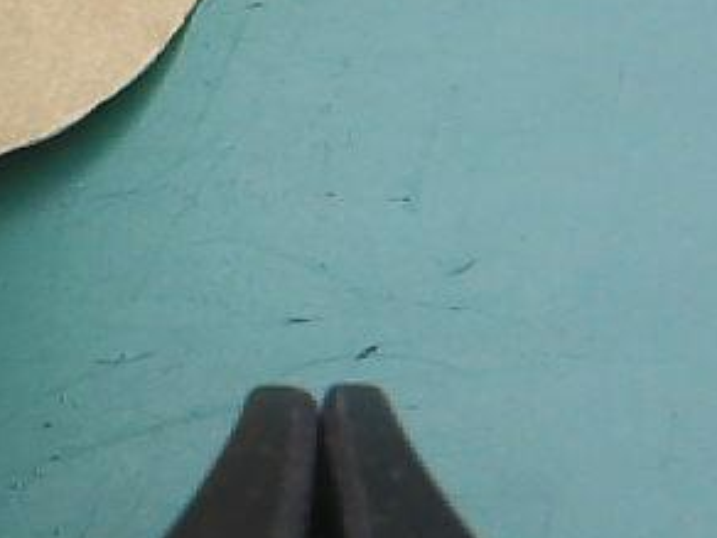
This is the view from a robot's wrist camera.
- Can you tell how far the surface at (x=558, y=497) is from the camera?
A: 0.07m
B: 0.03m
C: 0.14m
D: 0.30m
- D
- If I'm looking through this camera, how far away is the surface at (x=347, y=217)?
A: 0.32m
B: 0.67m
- A
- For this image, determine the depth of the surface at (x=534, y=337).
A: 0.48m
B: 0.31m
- B
